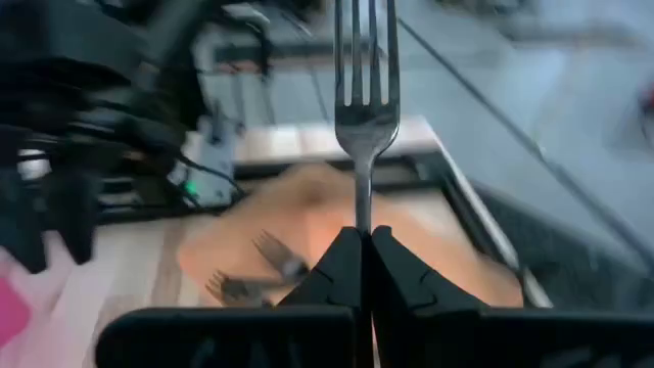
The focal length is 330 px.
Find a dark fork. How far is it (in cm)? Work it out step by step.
Location: (366, 122)
Endpoints: (335, 117), (399, 117)
Apparent size = 399 - 335 = 64 px
Real size ≈ 2.3 cm
Depth = focal length · real size / apparent size = 330 · 2.3 / 64 = 11.9 cm
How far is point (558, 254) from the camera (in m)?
0.717
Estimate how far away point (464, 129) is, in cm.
209.4
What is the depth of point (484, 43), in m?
3.116
